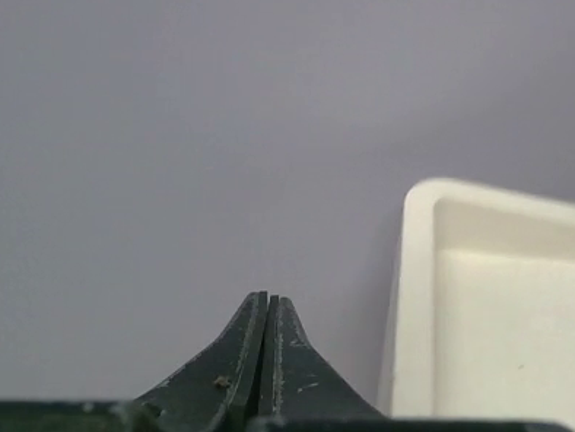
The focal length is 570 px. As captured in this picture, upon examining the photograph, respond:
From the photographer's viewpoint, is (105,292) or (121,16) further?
(105,292)

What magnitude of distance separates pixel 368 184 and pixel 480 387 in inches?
4.60

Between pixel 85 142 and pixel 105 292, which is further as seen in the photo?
pixel 105 292

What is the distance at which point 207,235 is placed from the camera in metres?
0.266

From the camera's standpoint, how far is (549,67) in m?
0.321

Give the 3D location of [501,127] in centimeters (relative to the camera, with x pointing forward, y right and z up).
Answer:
(33.1, 12.4, 5.1)

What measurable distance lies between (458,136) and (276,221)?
11.5cm

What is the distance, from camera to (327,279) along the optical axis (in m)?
0.331

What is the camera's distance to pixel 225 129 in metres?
0.237

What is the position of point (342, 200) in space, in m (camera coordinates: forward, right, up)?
(0.298, 0.028, 0.008)

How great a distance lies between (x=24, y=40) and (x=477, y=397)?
0.213m

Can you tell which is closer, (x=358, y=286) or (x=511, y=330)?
(x=511, y=330)

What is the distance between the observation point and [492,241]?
28.9cm

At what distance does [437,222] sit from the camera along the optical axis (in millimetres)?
285

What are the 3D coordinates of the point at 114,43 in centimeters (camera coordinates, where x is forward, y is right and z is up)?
(19.5, -5.8, 5.8)

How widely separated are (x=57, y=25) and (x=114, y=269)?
107mm

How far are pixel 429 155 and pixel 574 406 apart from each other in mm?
145

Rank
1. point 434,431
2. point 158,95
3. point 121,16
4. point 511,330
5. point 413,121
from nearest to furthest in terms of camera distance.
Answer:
point 434,431 < point 121,16 < point 158,95 < point 511,330 < point 413,121

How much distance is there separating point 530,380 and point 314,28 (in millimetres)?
172

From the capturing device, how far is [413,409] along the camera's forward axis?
0.640 ft

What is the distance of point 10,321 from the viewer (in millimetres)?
238

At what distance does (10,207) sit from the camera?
8.25 inches

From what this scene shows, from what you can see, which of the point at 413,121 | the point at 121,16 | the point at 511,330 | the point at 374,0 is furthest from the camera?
the point at 413,121
